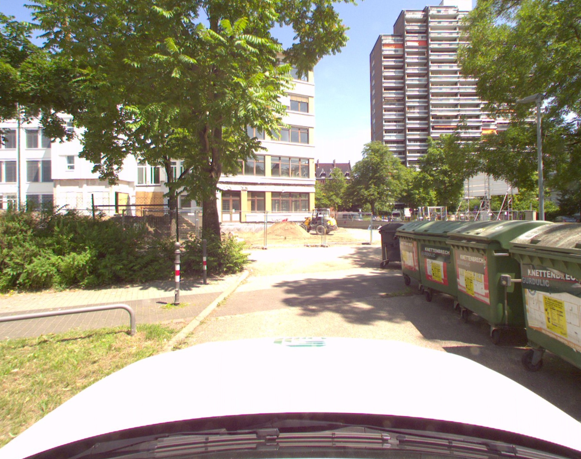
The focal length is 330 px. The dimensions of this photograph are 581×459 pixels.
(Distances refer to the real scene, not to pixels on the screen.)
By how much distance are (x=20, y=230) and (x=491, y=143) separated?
14.1 meters

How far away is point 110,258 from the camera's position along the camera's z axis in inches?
301

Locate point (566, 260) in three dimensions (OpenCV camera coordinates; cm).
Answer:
(221, 24, 261)

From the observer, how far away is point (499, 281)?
382cm

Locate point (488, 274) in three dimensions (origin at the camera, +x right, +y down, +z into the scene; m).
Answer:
(2.37, 0.53, 3.90)

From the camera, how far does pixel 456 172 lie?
13.6m

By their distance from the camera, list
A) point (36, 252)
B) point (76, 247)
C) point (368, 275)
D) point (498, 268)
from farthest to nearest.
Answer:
point (368, 275) → point (76, 247) → point (36, 252) → point (498, 268)

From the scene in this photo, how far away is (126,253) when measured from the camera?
8.16 m

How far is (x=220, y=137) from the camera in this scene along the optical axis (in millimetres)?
9746

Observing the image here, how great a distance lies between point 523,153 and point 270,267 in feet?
38.0

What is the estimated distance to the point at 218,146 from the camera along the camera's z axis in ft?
31.9

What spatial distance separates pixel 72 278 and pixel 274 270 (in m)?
5.09

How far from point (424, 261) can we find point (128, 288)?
6.18 metres

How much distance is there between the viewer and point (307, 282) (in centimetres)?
811

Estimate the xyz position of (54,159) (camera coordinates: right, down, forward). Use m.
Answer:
(-26.55, -7.79, 37.05)

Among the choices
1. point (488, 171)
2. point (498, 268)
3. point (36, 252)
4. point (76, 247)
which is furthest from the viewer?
point (488, 171)

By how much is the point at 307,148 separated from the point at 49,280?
115ft

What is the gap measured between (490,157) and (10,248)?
15168mm

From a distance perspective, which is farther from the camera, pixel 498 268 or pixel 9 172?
pixel 9 172

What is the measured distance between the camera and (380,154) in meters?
48.6

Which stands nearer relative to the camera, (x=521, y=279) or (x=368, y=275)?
(x=521, y=279)

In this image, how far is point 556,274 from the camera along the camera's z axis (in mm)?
2799

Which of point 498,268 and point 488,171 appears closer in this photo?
point 498,268
